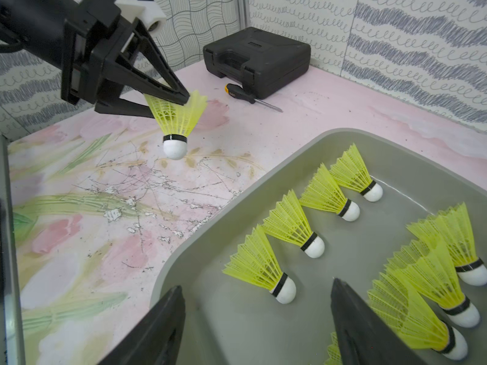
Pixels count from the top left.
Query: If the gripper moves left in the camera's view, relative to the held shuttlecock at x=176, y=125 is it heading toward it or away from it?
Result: toward it
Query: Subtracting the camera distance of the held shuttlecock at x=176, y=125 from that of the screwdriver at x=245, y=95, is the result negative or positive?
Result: positive
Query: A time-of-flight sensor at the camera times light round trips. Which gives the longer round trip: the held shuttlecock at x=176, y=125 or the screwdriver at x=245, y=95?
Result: the screwdriver
